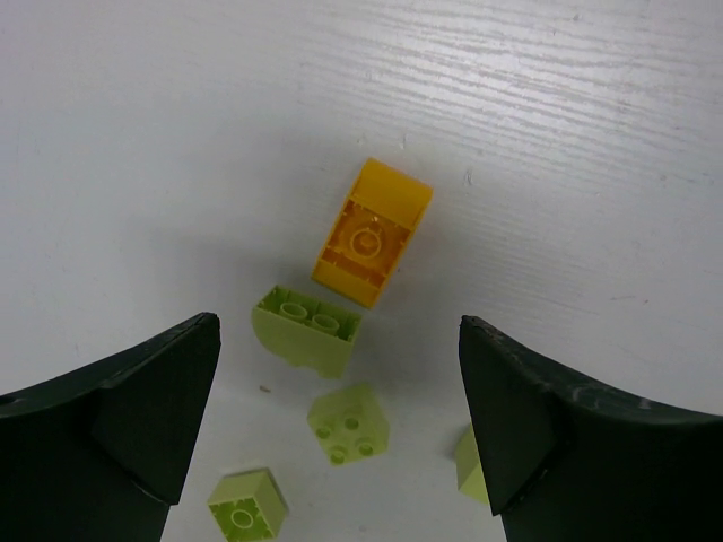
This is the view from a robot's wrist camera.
In camera coordinates, point [686, 185] has a depth of 181 millimeters.
The picture puts the desk near [566, 113] at a depth of 180 millimeters.
Along the optical axis, point [698, 306] is offset behind point [465, 384] by 53 millimeters.
The estimated depth of point [201, 160] from the camera is 211 millimeters.
The vector from the desk near [566, 113] to point [686, 185] has a length of 58 millimeters.
Judging by eye, point [425, 426] is 234 millimeters from the camera.
